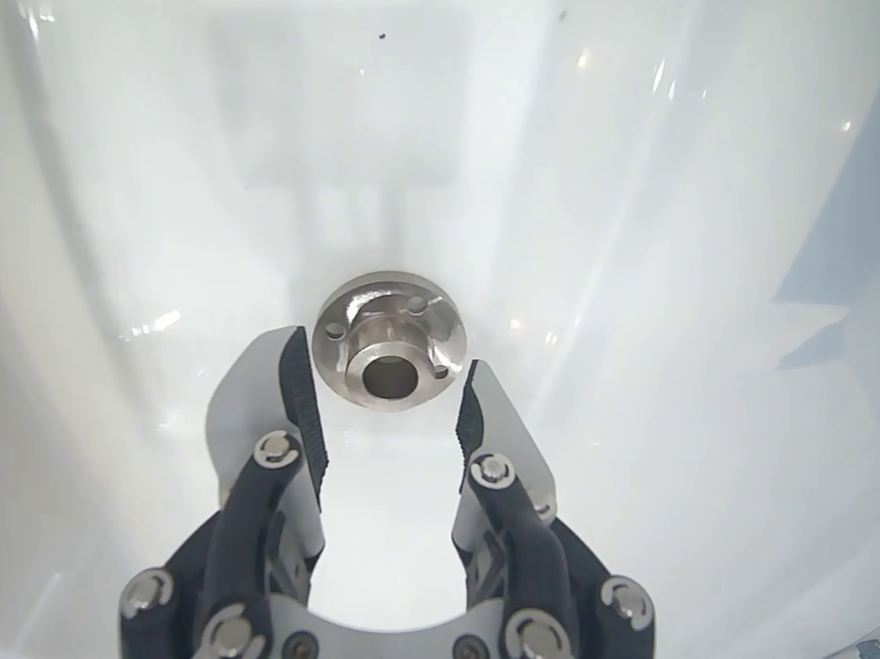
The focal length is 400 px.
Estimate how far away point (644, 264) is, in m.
0.14
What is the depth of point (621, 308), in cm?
14.8
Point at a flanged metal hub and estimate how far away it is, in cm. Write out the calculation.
Pixel: (390, 342)
Endpoints: (389, 271), (389, 411)
Size in the image = 411 - 271 = 140 px
Physical size ~ 4.7 cm
Distance from the camera = focal length * physical size / size in the image = 400 * 4.7 / 140 = 13.4 cm
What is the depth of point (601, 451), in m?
0.19
